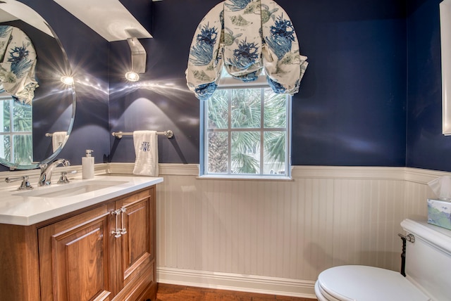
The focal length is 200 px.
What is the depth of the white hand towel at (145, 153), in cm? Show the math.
Edge pixels: (146, 130), (146, 176)
Physical size ≈ 37.7 cm
Size in the image = 176 − 130 = 46 px
Distance = focal length × physical size ÷ size in the image = 200 × 37.7 ÷ 46 = 163.9 cm
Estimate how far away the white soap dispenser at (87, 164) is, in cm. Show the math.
Edge pixels: (88, 149), (88, 179)
Physical size ≈ 21.1 cm
Size in the image = 179 − 149 = 30 px
Distance = focal length × physical size ÷ size in the image = 200 × 21.1 ÷ 30 = 140.7 cm
